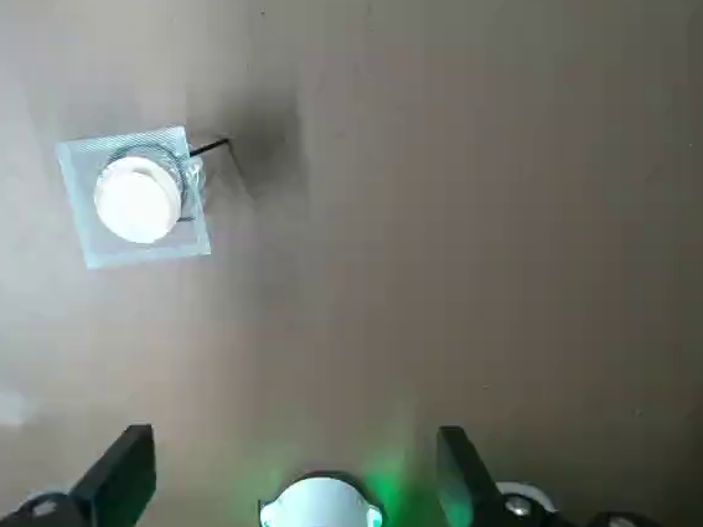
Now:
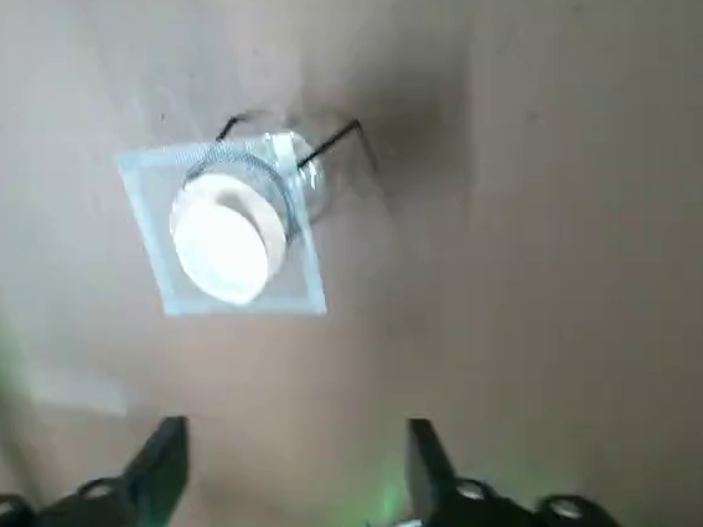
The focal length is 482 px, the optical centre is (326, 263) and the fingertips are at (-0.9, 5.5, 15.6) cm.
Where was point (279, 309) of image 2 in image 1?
[176, 254]
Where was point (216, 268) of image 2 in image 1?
[131, 220]
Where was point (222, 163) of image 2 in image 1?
[136, 149]
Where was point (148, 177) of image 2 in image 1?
[79, 160]
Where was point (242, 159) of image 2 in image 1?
[151, 146]
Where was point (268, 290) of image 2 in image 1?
[168, 238]
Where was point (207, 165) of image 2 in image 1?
[125, 151]
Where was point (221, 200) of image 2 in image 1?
[136, 171]
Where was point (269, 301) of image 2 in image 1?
[169, 247]
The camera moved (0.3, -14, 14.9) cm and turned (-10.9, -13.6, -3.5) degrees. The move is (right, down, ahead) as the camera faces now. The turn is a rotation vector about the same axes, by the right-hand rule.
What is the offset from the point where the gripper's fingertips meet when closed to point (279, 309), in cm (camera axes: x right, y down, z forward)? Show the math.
Same point in image 1: (176, 254)
Lens distortion: small
Corrected for the turn = (176, 254) rotated by (10.9, 13.6, 3.5) degrees = (297, 157)
Parallax in y = 157 - 309 = -152 px
Pixels from centre = 157 - 263 = -106 px
Depth = (focal length × move down - pixels from centre × move ahead) / parallax = (482 × (-14) - (-106) × 14.9) / (-152) = (-6748 - (-1579.4)) / (-152) = -5168.6 / (-152) = 34.0 cm
Right of the camera = (x - centre x) × depth / focal length = (279 - 326) × 34.0 / 482 = -3.3 cm
Down from the camera = (y - centre y) × depth / focal length = (309 - 263) × 34.0 / 482 = 3.2 cm
Offset = (right, down, depth) - fingertips = (-3.3, 3.2, 34.0) - (-0.9, 5.5, 15.6) = (-2.4, -2.3, 18.4) cm
Between the fingers? no
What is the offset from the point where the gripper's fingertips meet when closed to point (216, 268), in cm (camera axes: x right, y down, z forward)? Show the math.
Same point in image 1: (131, 220)
Lens distortion: small
Corrected for the turn = (131, 220) rotated by (10.9, 13.6, 3.5) degrees = (256, 122)
Parallax in y = 122 - 268 = -146 px
Pixels from centre = 122 - 263 = -141 px
Depth = (focal length × move down - pixels from centre × move ahead) / parallax = (482 × (-14) - (-141) × 14.9) / (-146) = (-6748 - (-2100.9)) / (-146) = -4647.1 / (-146) = 31.8 cm
Right of the camera = (x - centre x) × depth / focal length = (216 - 326) × 31.8 / 482 = -7.3 cm
Down from the camera = (y - centre y) × depth / focal length = (268 - 263) × 31.8 / 482 = 0.3 cm
Offset = (right, down, depth) - fingertips = (-7.3, 0.3, 31.8) - (-0.9, 5.5, 15.6) = (-6.4, -5.2, 16.2) cm
Between the fingers? no
